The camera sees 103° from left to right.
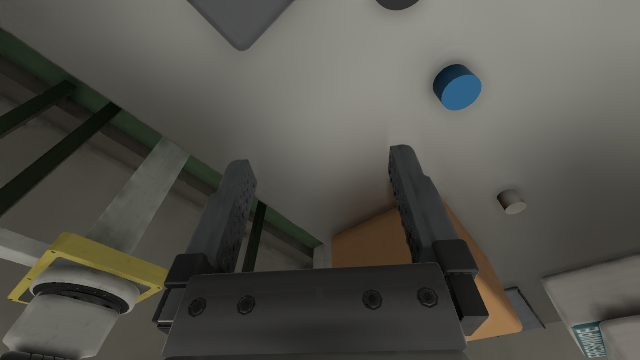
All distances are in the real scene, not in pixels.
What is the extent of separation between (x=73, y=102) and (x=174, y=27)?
143.9 cm

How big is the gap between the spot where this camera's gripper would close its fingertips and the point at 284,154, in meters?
0.320

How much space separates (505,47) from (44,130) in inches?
71.28

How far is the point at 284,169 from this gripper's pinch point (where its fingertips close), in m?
0.342

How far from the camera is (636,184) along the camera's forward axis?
0.492 metres

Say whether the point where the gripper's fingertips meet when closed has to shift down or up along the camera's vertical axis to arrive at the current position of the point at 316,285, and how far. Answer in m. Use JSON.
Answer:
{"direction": "down", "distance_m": 0.035}

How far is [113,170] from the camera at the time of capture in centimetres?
139.2

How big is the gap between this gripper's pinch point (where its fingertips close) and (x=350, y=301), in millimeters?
78

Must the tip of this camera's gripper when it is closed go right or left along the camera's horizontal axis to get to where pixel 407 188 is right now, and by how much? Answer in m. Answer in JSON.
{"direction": "right", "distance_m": 0.035}

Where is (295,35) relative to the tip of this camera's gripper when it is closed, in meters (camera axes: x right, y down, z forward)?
(-0.030, -0.170, 0.185)

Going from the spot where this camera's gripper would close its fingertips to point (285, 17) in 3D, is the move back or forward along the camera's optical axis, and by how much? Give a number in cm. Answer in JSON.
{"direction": "forward", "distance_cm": 17.1}

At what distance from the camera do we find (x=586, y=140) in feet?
1.383

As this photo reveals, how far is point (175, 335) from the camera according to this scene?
0.061 meters

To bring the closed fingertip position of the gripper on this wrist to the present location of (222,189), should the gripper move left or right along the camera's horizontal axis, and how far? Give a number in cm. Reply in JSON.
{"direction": "left", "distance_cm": 4.2}

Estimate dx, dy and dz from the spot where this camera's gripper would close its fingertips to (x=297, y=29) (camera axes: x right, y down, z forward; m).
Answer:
(-0.027, -0.175, 0.180)

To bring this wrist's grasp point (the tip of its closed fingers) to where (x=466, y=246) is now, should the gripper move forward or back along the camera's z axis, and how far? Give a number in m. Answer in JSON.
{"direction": "back", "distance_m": 0.052}

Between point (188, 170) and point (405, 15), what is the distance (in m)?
1.604

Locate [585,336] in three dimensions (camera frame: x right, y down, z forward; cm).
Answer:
(72.3, 42.6, 69.6)

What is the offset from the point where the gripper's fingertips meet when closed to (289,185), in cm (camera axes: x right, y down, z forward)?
(-5.9, 1.8, 36.5)

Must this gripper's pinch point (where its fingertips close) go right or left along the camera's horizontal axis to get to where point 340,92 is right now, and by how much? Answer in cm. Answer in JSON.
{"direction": "right", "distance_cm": 3.0}
